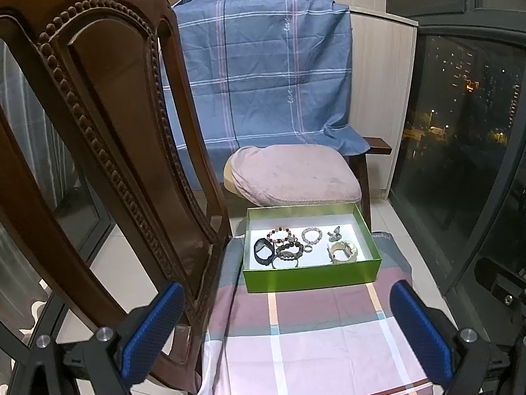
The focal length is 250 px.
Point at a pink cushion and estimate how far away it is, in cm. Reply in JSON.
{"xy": [277, 175], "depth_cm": 74.0}
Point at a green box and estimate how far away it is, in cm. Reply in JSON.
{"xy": [326, 274], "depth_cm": 47.9}
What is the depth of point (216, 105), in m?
1.09
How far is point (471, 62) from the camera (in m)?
0.68
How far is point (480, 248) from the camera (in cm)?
75.1
